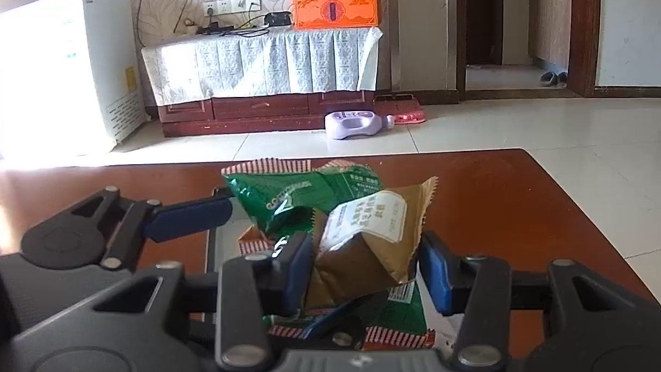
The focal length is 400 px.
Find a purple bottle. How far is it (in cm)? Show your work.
Location: (357, 124)
Endpoints: (325, 126), (394, 121)
Size in the image = √((394 - 325)² + (126 - 121)²) = 69 px
Actual size ≈ 33.4 cm
Depth = focal length × actual size / size in the image = 400 × 33.4 / 69 = 193.6 cm
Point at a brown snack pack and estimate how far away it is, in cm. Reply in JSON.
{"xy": [365, 250], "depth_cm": 12.3}
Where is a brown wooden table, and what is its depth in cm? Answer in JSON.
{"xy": [519, 210], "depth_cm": 41.4}
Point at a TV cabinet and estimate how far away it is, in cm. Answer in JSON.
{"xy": [259, 69], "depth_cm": 190.6}
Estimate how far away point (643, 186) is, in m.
1.306
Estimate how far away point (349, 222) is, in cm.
13.1
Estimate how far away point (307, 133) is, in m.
2.000
